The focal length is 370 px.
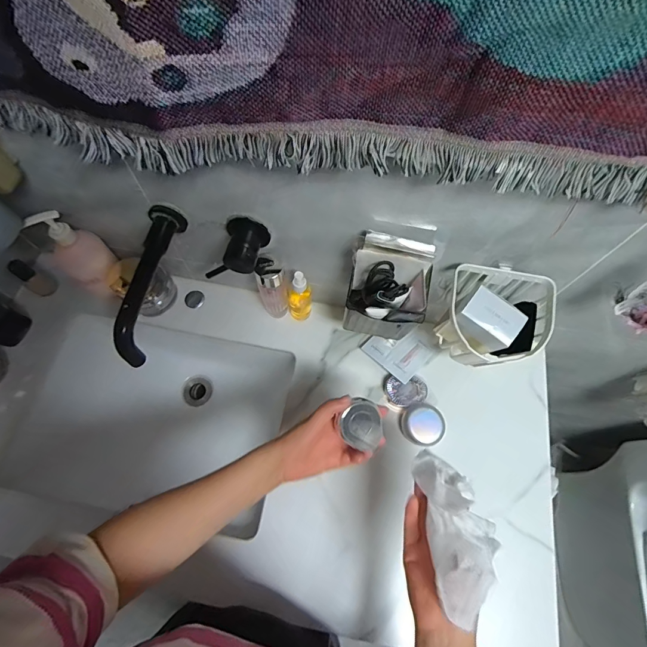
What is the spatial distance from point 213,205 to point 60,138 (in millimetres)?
169

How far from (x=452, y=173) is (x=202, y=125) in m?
0.21

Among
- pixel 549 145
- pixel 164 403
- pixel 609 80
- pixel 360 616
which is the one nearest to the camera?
pixel 609 80

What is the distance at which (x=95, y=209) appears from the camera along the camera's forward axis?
1.607 feet

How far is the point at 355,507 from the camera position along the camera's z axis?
1.782ft

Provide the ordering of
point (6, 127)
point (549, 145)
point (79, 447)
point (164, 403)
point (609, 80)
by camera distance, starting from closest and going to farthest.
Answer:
point (609, 80) < point (549, 145) < point (6, 127) < point (79, 447) < point (164, 403)

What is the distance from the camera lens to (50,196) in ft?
1.53

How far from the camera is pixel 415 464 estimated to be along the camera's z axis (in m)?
0.41

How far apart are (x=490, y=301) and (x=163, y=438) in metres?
0.59

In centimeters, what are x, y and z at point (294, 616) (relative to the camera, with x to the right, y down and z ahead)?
(-3.9, 39.3, 49.4)

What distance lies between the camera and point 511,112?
0.26 metres

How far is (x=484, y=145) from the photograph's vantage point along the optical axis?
0.959 ft

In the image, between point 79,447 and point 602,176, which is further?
point 79,447

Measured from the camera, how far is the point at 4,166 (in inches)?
14.45

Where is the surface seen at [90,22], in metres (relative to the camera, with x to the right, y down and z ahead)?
(-0.144, -0.186, 0.228)

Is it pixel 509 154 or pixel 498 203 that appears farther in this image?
pixel 498 203

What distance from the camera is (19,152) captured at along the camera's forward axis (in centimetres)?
37.9

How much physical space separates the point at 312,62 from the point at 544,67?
0.493 feet

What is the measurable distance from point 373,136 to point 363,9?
0.09m

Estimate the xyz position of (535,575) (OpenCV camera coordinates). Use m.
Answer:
(0.310, 0.369, 0.540)

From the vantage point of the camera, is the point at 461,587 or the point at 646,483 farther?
the point at 646,483

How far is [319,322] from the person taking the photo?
648 millimetres

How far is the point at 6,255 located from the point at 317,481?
1.769 ft
